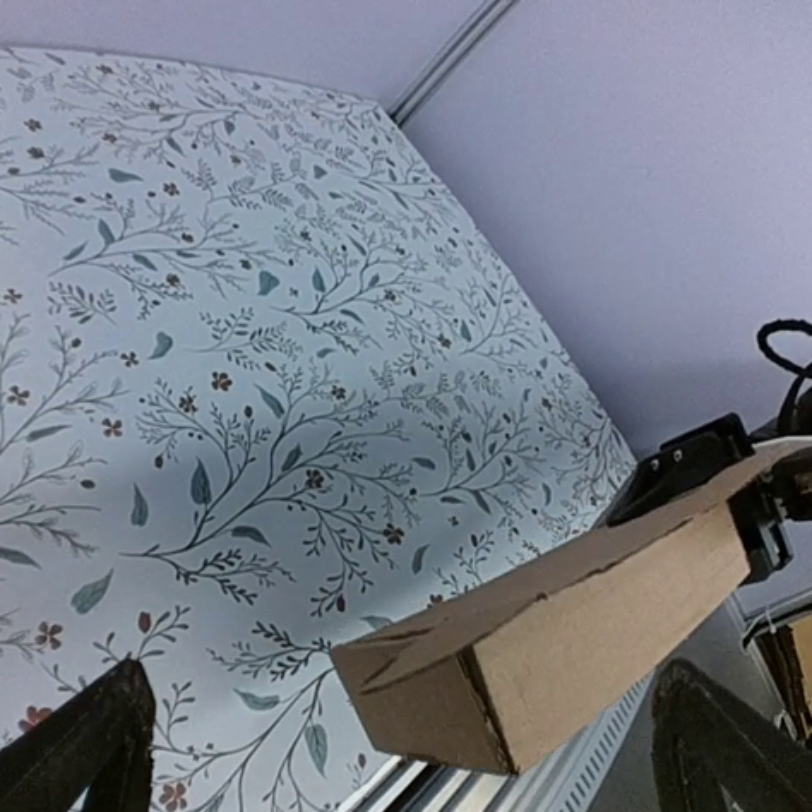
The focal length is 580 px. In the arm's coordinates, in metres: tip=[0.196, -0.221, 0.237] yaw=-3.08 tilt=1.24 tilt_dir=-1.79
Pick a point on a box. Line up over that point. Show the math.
Box: at (579, 617)
Where the gripper would land: (110, 746)
Error right in the picture ≈ 0.095 m
Error up in the picture ≈ 0.042 m
Picture right, in the arm's axes = (cos(yaw), sin(yaw)) = (cos(-3.08), sin(-3.08)) = (-0.998, -0.062)
Picture up, in the arm's axes = (-sin(yaw), cos(yaw)) = (0.062, -0.998)
Move = error right × picture right + error up × picture up = 0.095 × (-0.998, -0.062) + 0.042 × (0.062, -0.998) = (-0.092, -0.048) m
New position = tip + move = (0.196, -0.221) + (-0.092, -0.048) = (0.104, -0.269) m
Length of the move = √((-0.092)² + (-0.048)²) = 0.104 m
Already lined up (within 0.02 m)? 0.104 ≥ 0.02, so no
